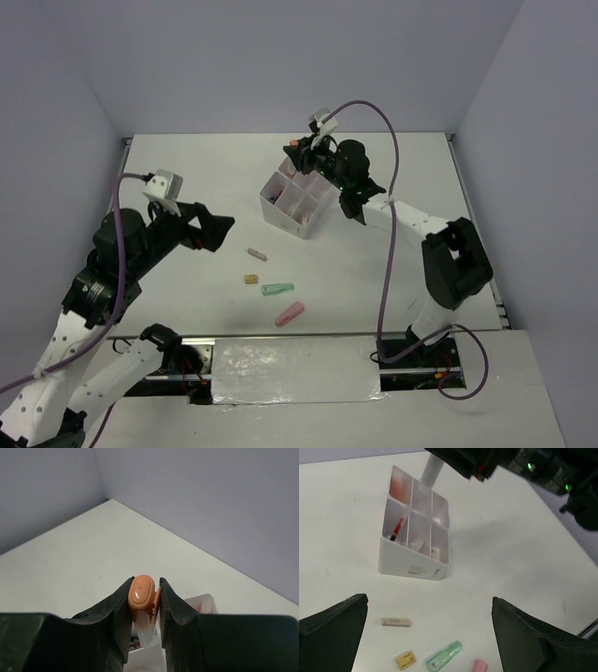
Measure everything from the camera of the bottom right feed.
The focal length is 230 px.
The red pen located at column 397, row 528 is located 34 centimetres from the end effector's fingertips.
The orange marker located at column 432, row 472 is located 27 centimetres from the end effector's fingertips.
